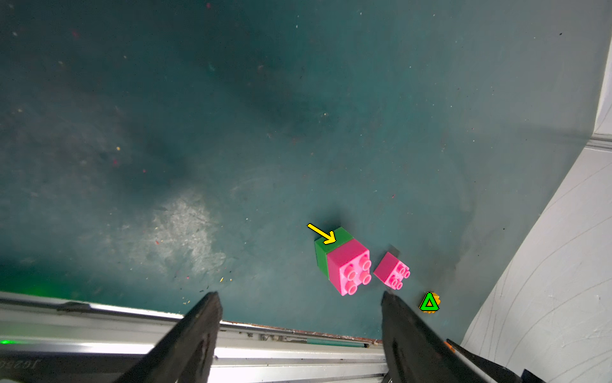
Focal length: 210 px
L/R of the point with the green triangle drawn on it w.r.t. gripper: right
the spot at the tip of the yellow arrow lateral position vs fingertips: right by 0.028 m
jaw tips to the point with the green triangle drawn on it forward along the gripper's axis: 0.185 m
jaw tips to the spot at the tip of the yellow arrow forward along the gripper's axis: 0.092 m
